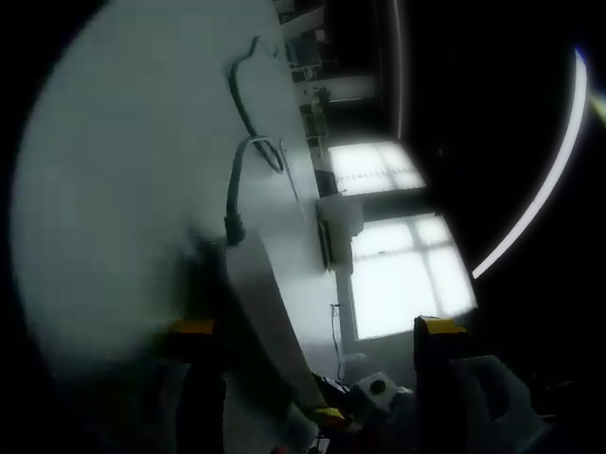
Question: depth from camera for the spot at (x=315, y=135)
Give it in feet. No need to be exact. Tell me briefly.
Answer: 10 feet, roughly.

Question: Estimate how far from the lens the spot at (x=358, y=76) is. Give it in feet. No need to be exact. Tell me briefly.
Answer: Approximately 14 feet.

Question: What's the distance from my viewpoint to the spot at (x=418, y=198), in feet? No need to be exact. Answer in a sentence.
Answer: It's roughly 10 feet from the lens.

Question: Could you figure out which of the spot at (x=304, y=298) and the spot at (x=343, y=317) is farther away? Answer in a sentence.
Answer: That would be the spot at (x=343, y=317).

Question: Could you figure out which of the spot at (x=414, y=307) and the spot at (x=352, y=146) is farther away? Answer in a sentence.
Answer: That's the spot at (x=352, y=146).

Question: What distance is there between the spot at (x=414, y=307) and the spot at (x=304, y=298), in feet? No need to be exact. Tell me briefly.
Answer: 8 feet

